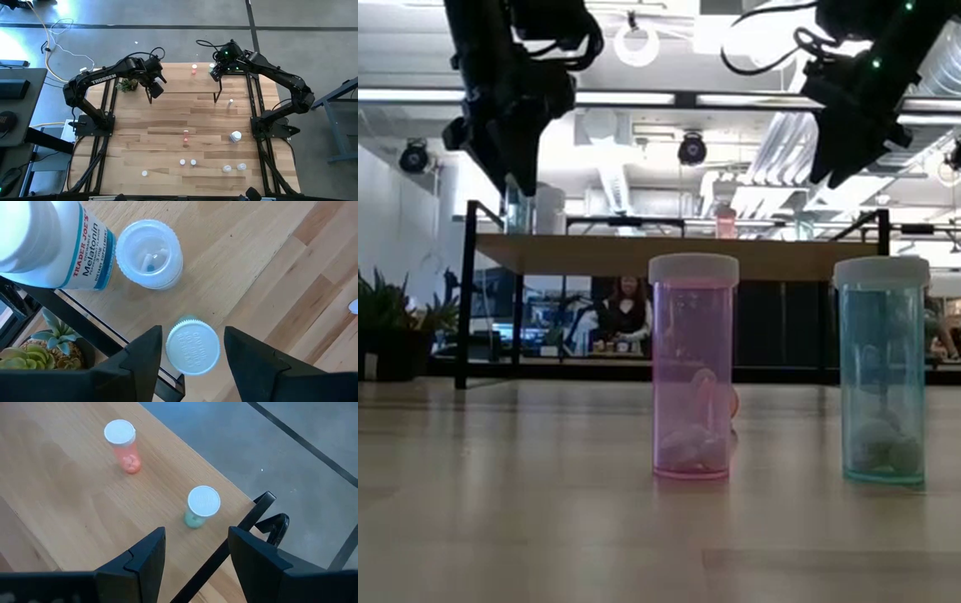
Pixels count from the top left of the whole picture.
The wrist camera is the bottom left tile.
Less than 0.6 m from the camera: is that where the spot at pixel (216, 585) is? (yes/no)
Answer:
Yes.
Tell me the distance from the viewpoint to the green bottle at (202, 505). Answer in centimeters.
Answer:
14.3
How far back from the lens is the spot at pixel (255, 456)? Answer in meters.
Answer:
1.432
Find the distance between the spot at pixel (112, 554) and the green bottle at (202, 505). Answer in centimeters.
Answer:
11.0
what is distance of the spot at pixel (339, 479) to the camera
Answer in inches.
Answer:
56.8
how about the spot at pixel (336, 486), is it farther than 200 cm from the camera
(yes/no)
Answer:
No.
